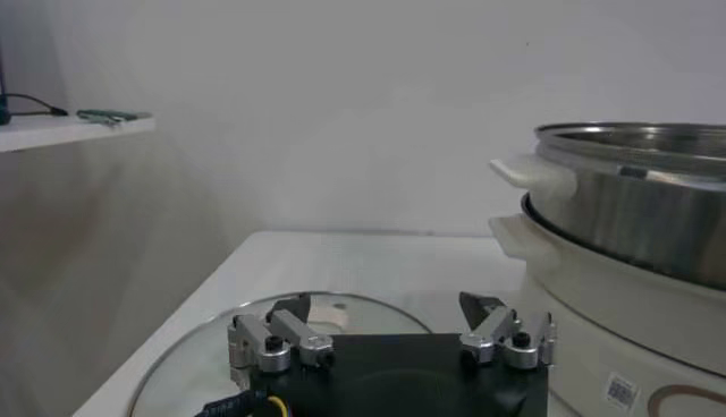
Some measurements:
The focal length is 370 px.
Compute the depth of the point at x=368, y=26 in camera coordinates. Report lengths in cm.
The point at x=368, y=26 sits about 58.8 centimetres away.
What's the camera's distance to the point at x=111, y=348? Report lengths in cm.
83.4 centimetres.
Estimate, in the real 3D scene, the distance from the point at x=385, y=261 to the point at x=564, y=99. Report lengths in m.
About 0.390 metres apart.
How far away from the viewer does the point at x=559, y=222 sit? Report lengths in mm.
Around 288 millimetres.
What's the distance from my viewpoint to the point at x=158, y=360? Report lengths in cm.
Looks like 36.2 centimetres.
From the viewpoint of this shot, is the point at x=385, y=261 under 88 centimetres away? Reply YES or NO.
YES
